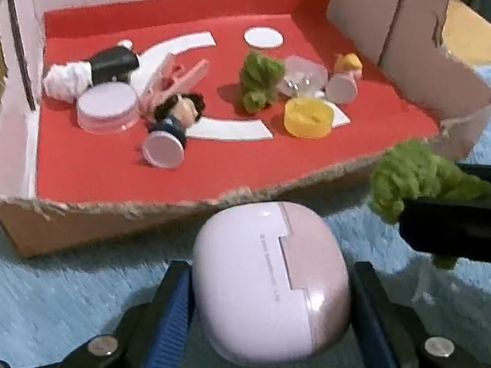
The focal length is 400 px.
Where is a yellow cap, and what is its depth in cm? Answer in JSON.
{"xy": [307, 116], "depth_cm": 23.8}
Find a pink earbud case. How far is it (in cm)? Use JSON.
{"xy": [273, 284], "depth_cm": 10.4}
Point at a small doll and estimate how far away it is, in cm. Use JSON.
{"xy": [173, 123], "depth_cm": 20.3}
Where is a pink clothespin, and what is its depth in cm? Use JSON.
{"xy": [173, 81], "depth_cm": 24.2}
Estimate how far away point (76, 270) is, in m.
0.16
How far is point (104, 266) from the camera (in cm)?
16.6
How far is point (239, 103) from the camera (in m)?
0.25
